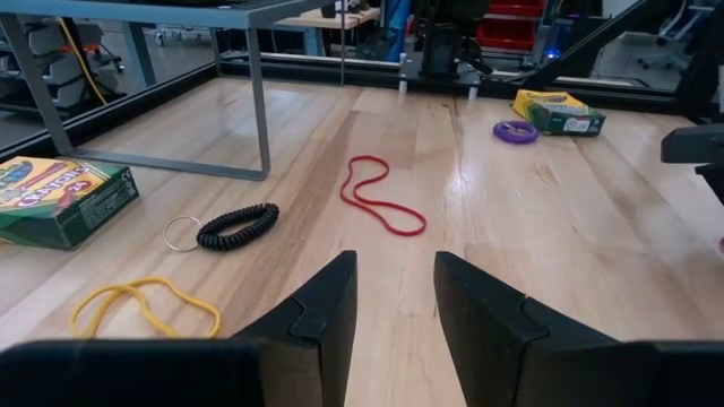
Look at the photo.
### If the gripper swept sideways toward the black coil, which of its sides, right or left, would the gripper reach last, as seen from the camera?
left

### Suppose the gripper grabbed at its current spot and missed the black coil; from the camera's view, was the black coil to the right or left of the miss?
left

